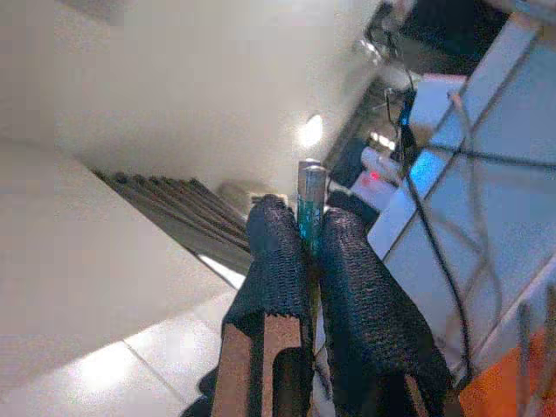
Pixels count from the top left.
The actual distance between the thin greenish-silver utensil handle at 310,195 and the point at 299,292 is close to 0.031m.
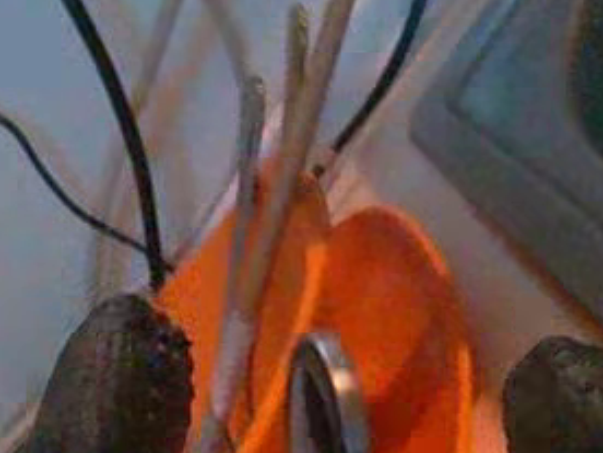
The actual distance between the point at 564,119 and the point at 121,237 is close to 0.218m.
